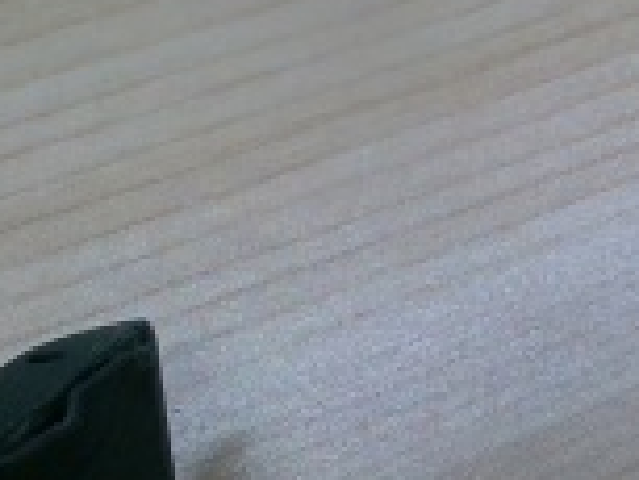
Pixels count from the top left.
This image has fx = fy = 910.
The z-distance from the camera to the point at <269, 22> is 136 mm.
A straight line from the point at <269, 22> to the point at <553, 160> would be 47 mm long.
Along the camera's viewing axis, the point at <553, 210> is 112 mm out.
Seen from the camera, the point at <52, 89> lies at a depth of 136 mm.
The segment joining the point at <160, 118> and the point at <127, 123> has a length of 4 mm.
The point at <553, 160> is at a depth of 116 mm.
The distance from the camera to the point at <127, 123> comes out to 131 mm.
